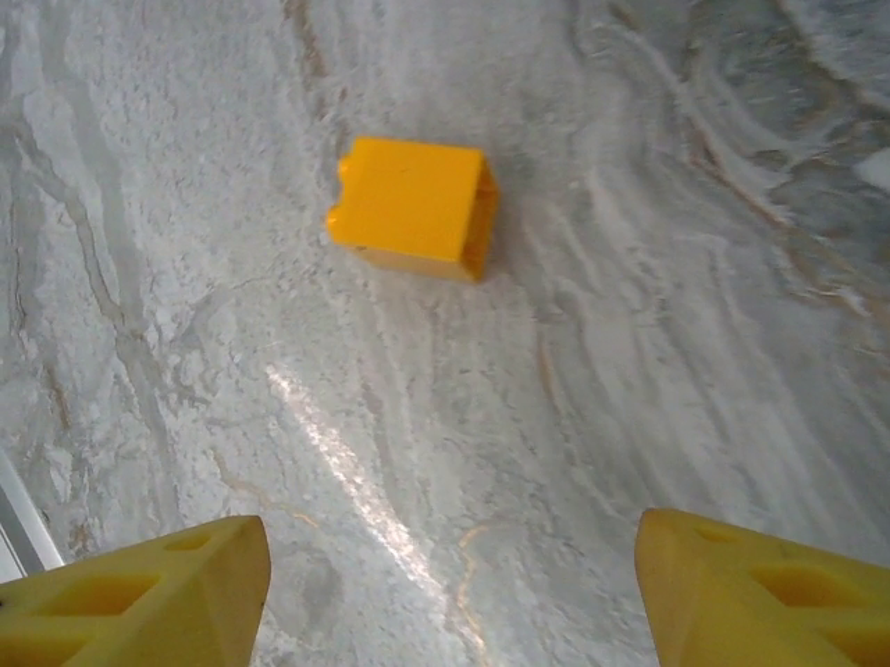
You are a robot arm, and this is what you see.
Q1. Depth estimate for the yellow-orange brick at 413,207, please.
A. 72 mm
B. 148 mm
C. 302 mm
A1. B. 148 mm

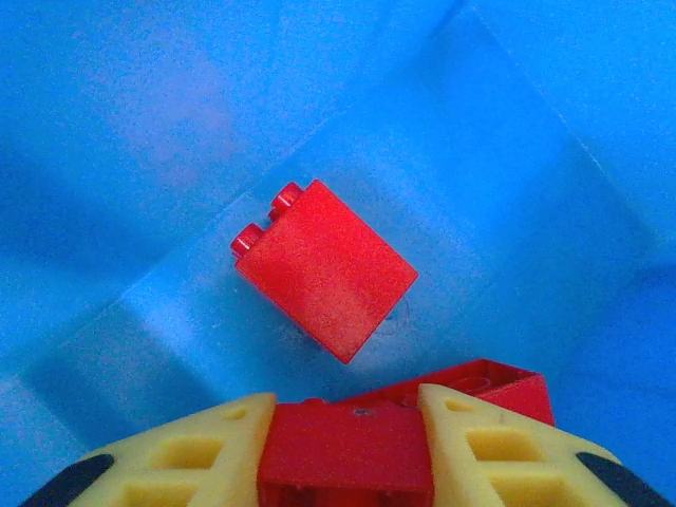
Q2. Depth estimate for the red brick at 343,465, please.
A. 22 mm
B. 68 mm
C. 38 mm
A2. B. 68 mm

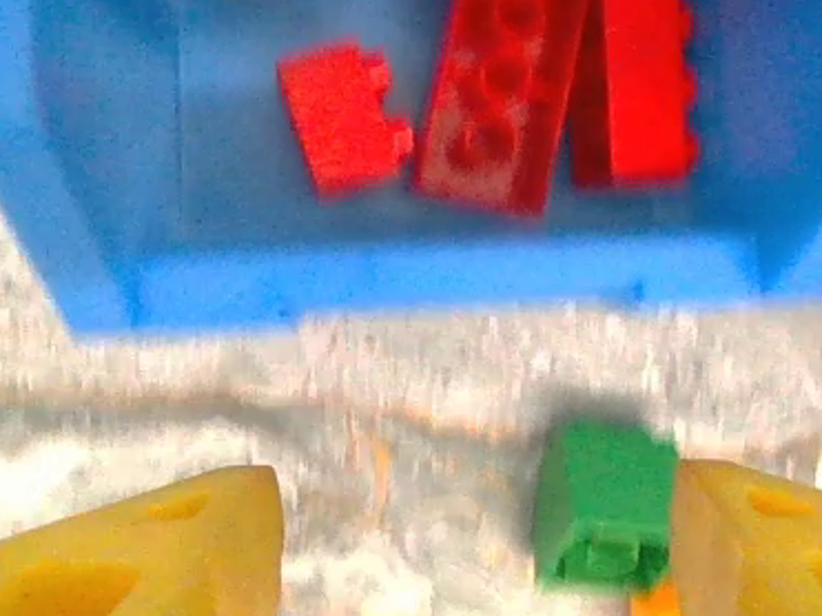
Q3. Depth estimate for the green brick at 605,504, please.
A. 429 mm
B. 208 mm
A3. B. 208 mm

